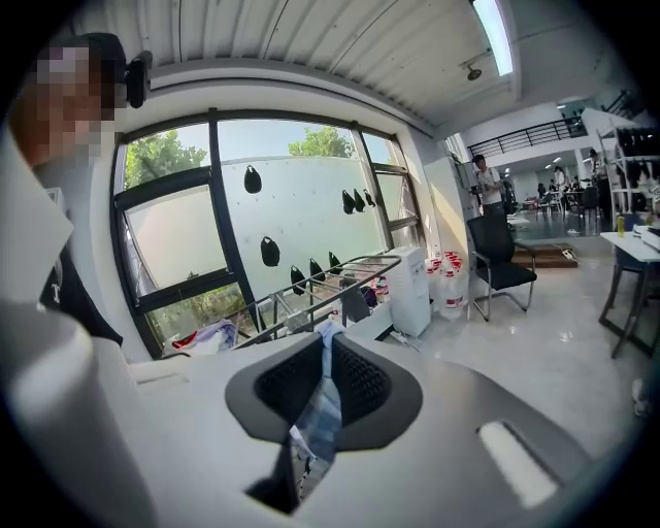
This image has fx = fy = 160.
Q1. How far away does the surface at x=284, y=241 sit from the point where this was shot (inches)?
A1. 51.6 in

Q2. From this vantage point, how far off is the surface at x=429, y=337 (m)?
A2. 1.230 m

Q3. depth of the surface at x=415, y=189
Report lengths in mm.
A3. 2199 mm

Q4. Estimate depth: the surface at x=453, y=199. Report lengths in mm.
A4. 1761 mm

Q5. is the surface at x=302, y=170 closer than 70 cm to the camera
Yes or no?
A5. no

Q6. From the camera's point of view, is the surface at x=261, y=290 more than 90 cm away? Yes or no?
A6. yes

